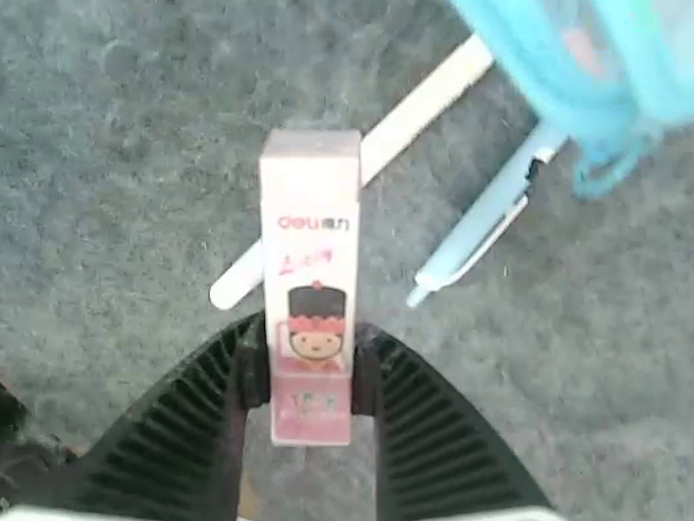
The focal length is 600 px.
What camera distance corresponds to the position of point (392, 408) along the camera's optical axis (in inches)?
4.18

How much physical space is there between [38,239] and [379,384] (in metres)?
0.170

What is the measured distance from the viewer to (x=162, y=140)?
0.216 m

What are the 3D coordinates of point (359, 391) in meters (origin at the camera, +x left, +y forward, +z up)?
(-0.002, 0.120, -0.026)

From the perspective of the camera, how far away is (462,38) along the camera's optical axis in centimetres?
21.0

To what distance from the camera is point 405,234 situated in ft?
0.772

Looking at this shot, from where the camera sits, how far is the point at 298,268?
10.9 cm

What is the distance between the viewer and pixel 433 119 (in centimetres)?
22.0

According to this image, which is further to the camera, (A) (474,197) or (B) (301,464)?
(B) (301,464)

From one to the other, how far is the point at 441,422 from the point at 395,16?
0.503 ft

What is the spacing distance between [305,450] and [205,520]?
19.1 centimetres

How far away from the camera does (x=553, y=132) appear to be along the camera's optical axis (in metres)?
0.222

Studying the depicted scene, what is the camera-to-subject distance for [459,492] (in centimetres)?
8.7

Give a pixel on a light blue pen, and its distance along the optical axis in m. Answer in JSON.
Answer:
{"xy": [483, 231], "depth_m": 0.230}

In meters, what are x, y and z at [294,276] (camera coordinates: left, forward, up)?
(0.010, 0.110, -0.003)

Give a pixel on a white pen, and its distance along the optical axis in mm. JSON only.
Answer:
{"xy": [378, 152], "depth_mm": 220}

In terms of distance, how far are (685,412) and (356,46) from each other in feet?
0.709

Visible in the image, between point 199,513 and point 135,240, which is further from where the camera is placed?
point 135,240

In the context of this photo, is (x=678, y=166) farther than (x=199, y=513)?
Yes
